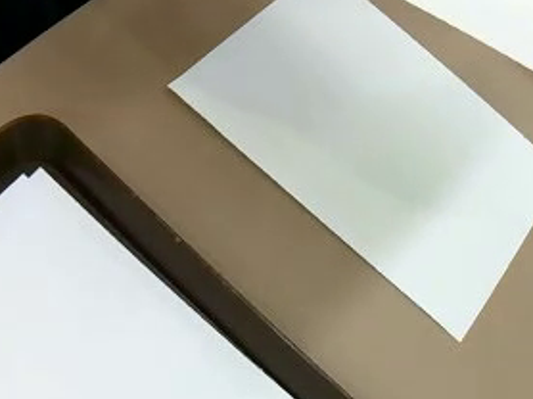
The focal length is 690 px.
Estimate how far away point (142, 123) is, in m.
0.488
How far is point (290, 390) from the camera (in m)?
0.451
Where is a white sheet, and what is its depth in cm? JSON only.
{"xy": [37, 355], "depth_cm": 40.2}
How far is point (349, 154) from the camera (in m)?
0.539
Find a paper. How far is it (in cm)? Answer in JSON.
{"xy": [321, 91], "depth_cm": 55.1}
